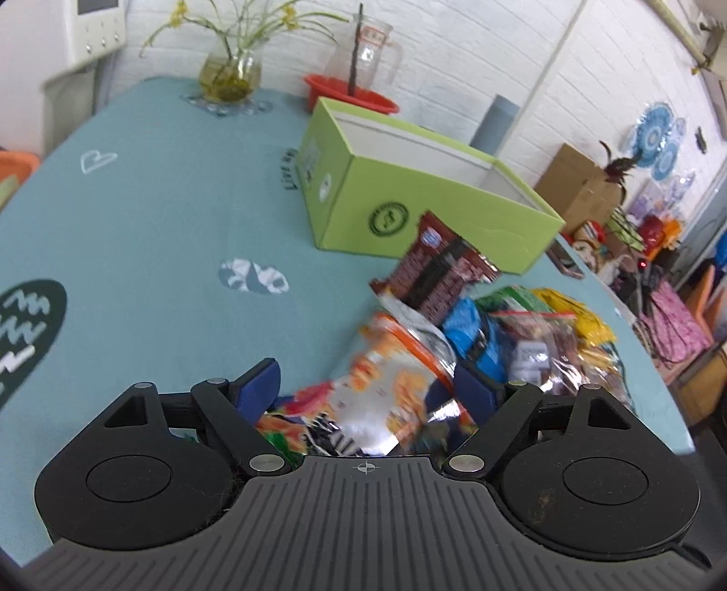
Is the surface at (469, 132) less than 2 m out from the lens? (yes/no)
Yes.
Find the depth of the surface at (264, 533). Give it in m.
0.04
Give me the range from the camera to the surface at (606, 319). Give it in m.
0.45
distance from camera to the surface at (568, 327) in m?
0.24
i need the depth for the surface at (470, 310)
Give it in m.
0.24
